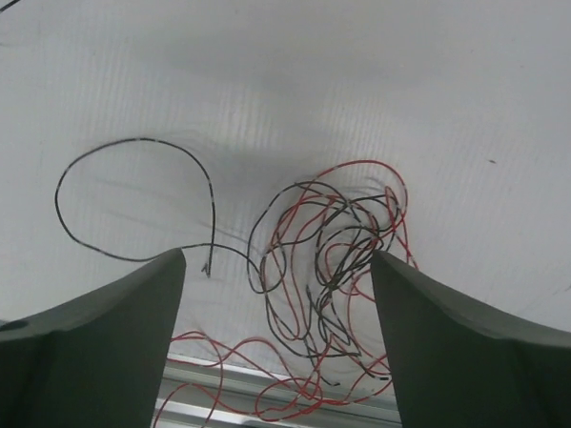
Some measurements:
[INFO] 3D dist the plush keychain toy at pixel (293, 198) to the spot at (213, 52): not found
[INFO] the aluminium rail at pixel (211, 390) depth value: 11.1 in
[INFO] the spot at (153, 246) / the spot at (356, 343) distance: 6.3 in
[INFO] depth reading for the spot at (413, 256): 9.9 in
